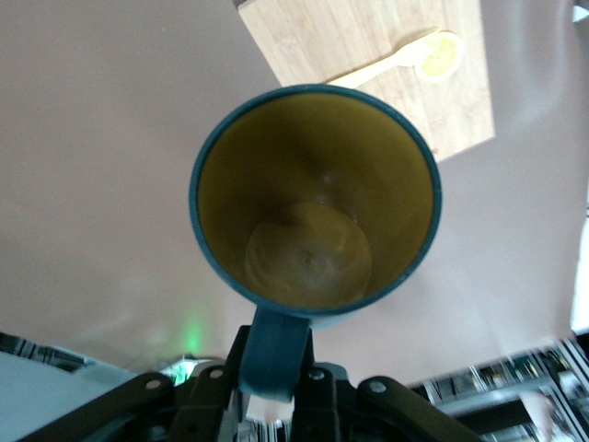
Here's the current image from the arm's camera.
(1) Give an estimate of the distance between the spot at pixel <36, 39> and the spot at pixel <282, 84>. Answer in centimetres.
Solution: 27.2 centimetres
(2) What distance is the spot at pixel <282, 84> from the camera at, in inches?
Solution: 17.4 inches
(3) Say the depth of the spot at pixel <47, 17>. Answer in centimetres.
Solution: 36.9 centimetres
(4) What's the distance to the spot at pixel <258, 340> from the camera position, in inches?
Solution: 4.7 inches
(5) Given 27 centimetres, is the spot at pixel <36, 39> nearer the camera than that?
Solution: no
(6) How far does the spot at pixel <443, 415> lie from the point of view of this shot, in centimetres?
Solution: 9.7 centimetres
